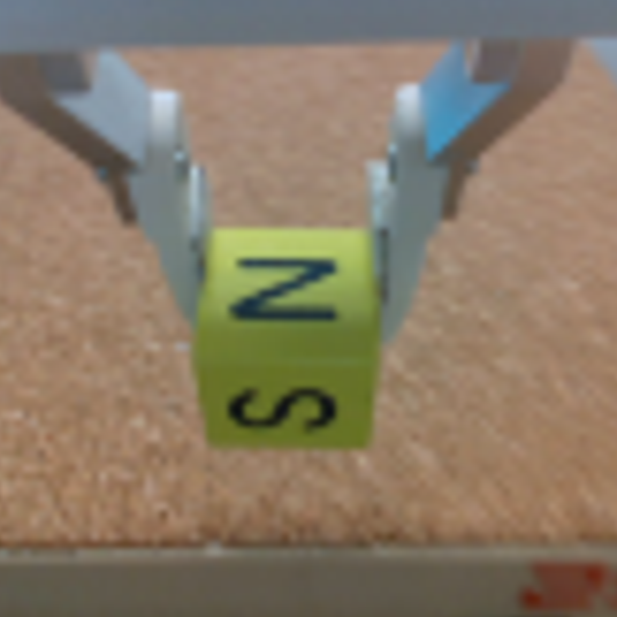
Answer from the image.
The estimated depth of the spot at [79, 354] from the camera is 301 millimetres.
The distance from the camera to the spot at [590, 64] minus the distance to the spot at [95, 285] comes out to 177 millimetres.
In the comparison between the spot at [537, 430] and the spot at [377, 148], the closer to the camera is the spot at [537, 430].
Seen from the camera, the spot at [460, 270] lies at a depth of 344 millimetres.
